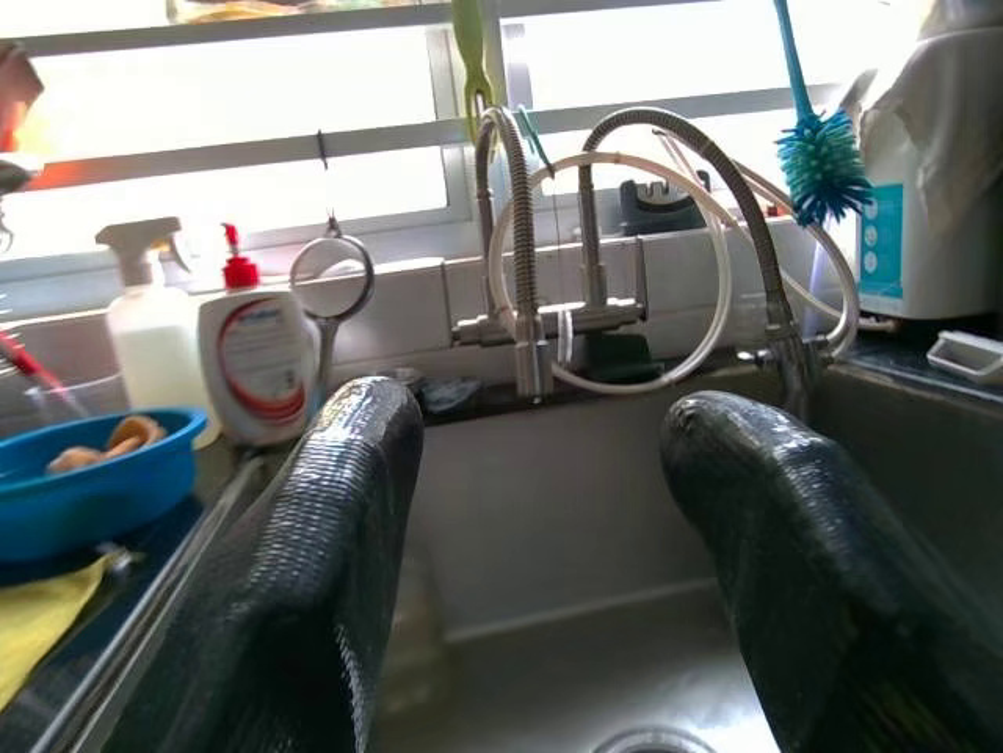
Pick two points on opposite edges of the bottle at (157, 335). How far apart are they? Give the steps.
Real size ~ 7.0 cm
Edges: (114, 344), (194, 329)
Size in the image = sqrt((194 - 114)**2 + (344 - 329)**2) = 81 px
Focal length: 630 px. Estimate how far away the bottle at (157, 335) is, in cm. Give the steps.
Depth = focal length * real size / size in the image = 630 * 7.0 / 81 = 54.4 cm
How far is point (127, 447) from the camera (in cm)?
43.4
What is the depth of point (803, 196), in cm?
49.1
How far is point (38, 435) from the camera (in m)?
0.46
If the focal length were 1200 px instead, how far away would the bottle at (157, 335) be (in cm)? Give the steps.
Depth = focal length * real size / size in the image = 1200 * 7.0 / 81 = 103.7 cm
